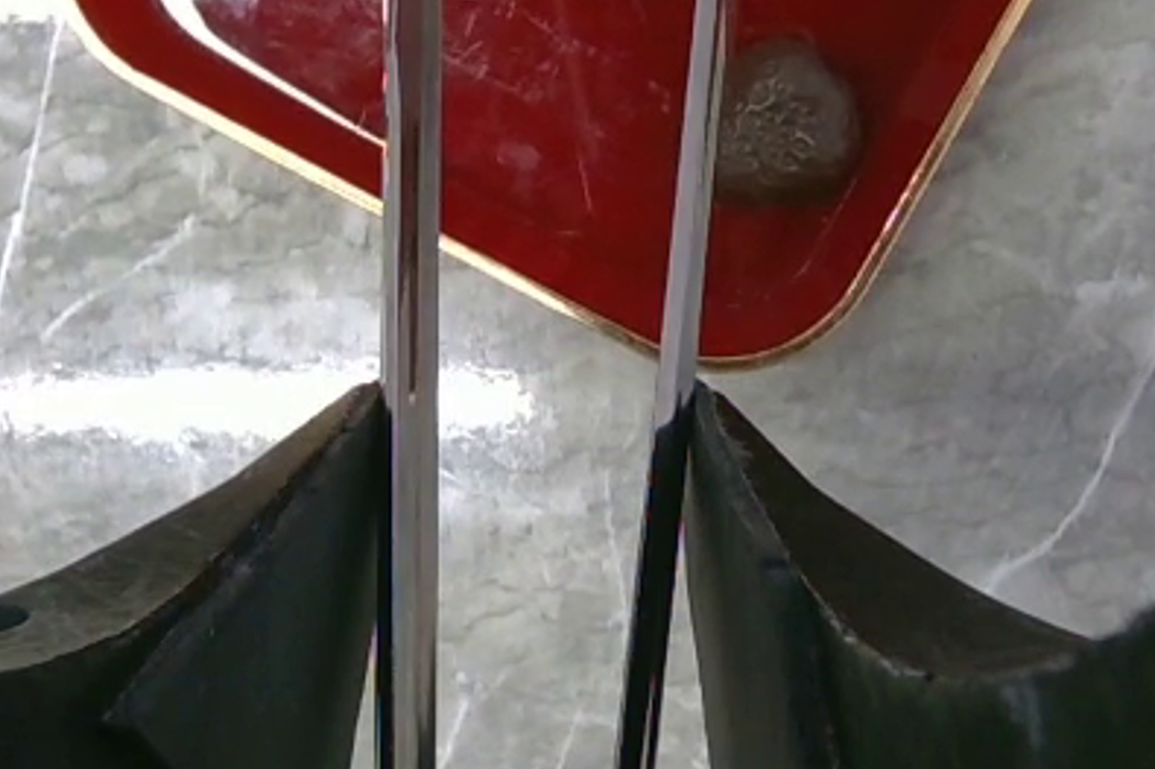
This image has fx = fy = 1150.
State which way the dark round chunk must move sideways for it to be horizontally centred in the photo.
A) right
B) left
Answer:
B)
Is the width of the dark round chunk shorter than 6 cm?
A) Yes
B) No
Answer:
A)
